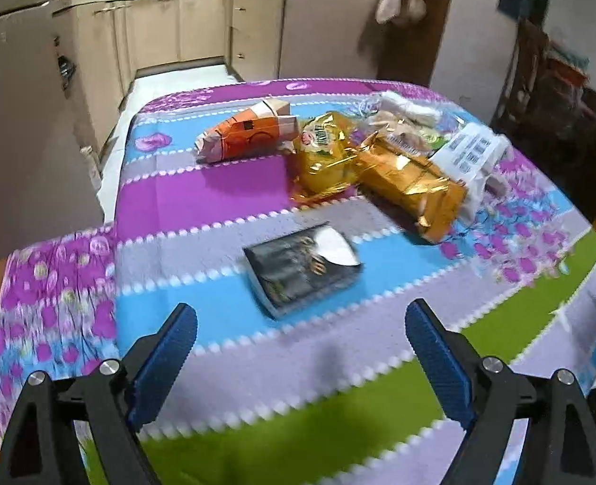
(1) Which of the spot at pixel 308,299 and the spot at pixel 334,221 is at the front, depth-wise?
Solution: spot at pixel 308,299
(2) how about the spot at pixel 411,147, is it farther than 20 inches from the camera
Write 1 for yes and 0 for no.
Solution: 0
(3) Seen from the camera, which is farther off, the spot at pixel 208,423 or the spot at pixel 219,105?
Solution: spot at pixel 219,105
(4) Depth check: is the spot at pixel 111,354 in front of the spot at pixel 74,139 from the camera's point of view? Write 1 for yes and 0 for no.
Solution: 1
